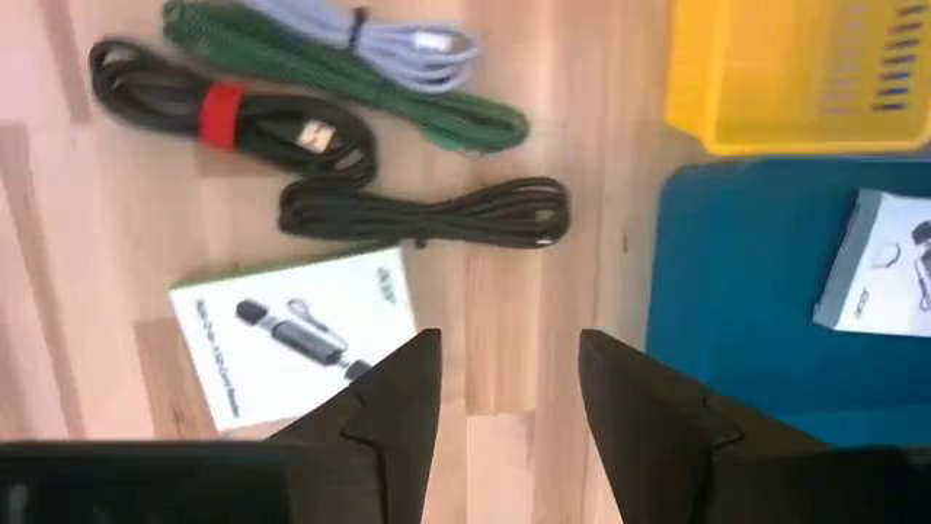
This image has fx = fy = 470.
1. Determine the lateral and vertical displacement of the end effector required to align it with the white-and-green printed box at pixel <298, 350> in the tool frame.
It's 9.9 centimetres left and 7.2 centimetres down.
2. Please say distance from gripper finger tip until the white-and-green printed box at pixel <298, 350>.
17.0 centimetres away.
